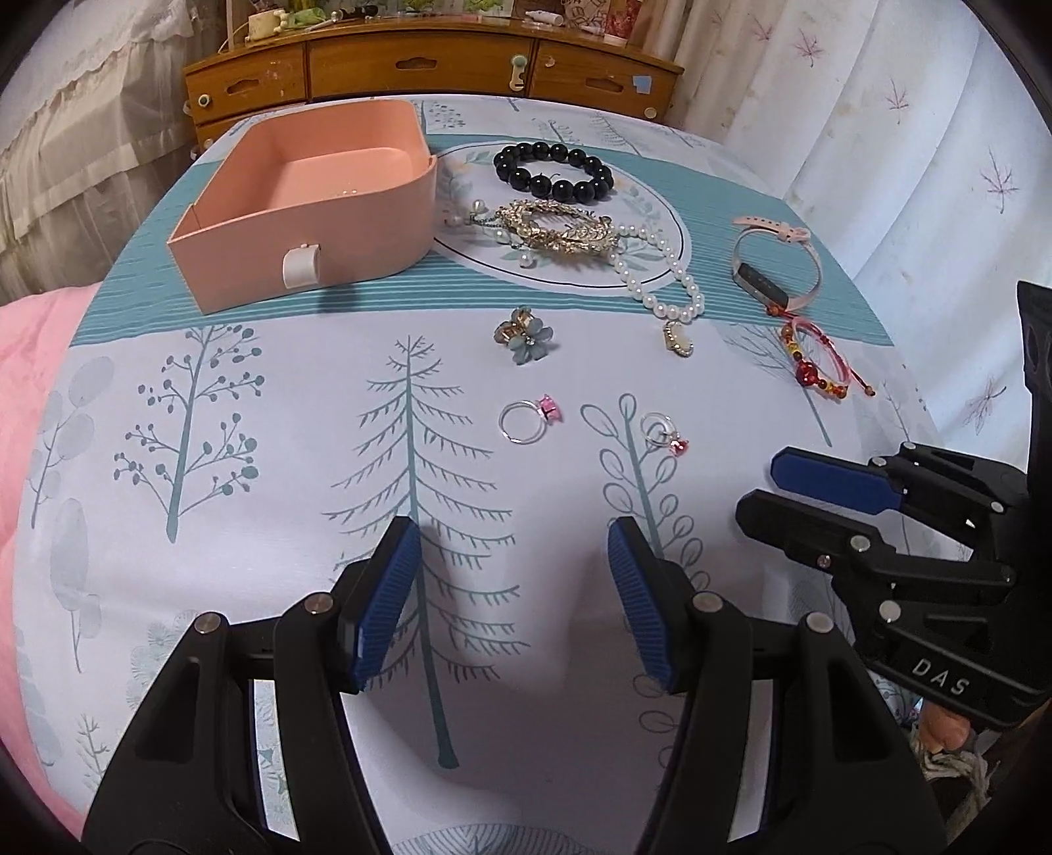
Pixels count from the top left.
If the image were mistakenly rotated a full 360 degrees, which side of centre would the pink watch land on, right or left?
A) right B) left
A) right
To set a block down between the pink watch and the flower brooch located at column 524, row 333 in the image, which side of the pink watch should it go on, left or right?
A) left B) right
A) left
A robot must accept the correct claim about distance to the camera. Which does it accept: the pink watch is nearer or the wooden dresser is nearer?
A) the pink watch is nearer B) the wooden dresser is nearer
A) the pink watch is nearer
